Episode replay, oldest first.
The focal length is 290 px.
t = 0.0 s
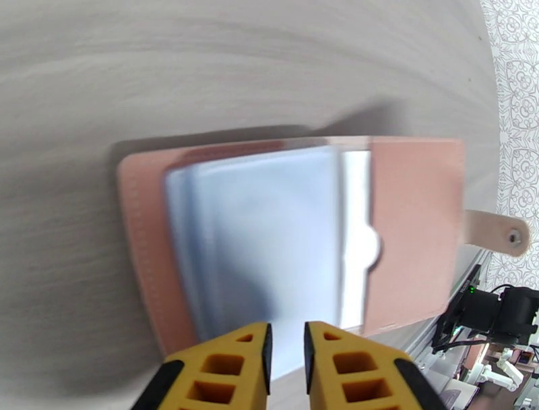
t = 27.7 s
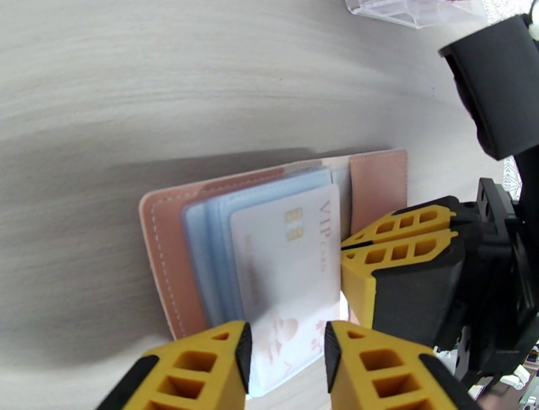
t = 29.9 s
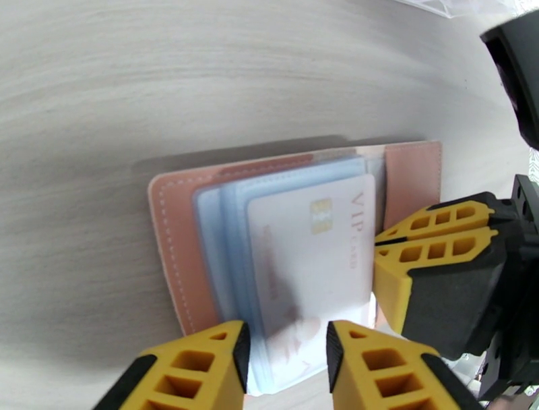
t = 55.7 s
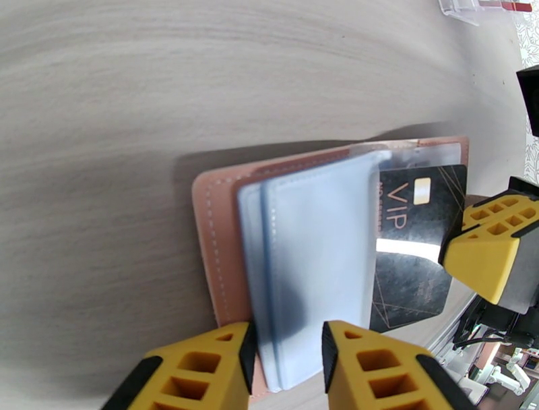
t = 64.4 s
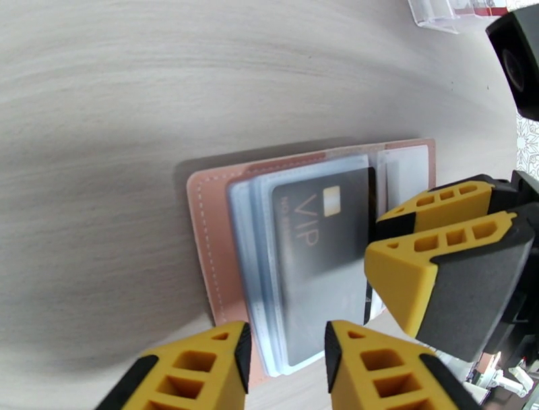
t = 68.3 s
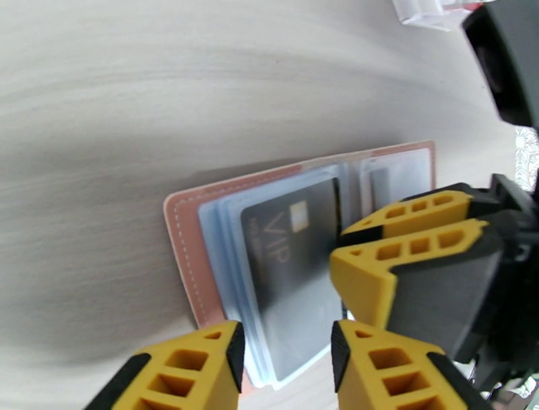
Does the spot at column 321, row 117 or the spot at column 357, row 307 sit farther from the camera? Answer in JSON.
{"answer": "spot at column 321, row 117"}
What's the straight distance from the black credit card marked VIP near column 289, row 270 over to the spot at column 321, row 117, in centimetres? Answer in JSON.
{"answer_cm": 7.0}
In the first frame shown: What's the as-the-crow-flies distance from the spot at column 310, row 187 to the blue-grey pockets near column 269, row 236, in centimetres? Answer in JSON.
{"answer_cm": 2.2}
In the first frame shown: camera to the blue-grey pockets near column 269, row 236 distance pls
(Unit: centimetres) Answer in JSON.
{"answer_cm": 9.1}
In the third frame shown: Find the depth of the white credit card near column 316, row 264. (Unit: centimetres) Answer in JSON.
{"answer_cm": 9.9}
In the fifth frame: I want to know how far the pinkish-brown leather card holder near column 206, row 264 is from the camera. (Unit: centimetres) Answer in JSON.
{"answer_cm": 9.5}
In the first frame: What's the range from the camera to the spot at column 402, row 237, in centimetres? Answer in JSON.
{"answer_cm": 12.2}
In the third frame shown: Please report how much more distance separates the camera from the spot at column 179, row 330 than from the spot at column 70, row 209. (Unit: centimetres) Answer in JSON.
{"answer_cm": 2.4}
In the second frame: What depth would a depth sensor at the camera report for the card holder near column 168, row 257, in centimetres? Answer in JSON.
{"answer_cm": 8.9}
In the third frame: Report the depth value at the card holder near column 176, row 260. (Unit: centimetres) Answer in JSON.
{"answer_cm": 8.2}
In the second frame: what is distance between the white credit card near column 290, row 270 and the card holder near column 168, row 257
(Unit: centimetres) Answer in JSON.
{"answer_cm": 4.8}
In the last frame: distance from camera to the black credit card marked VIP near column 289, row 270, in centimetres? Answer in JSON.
{"answer_cm": 11.2}
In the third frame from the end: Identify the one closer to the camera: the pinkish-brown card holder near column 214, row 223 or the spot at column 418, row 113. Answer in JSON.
{"answer": "pinkish-brown card holder near column 214, row 223"}
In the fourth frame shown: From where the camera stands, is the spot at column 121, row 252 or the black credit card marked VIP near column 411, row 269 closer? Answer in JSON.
{"answer": "spot at column 121, row 252"}
